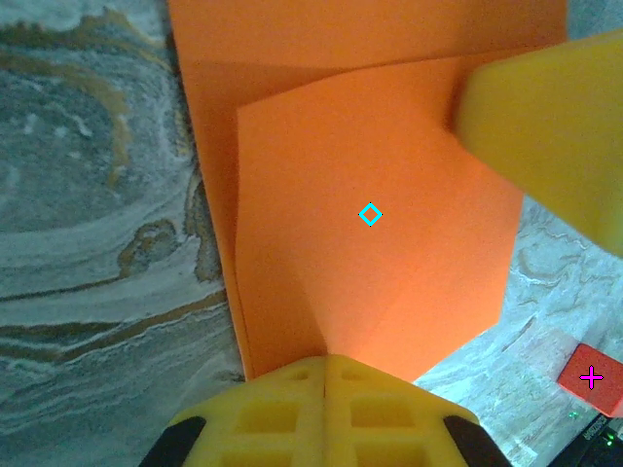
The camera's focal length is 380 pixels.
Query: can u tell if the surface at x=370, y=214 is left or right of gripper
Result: right
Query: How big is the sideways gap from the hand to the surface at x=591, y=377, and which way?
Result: right: 15.8 centimeters
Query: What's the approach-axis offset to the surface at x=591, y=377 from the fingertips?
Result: 9.5 centimeters
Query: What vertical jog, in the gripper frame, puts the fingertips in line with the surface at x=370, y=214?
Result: up: 4.0 centimeters
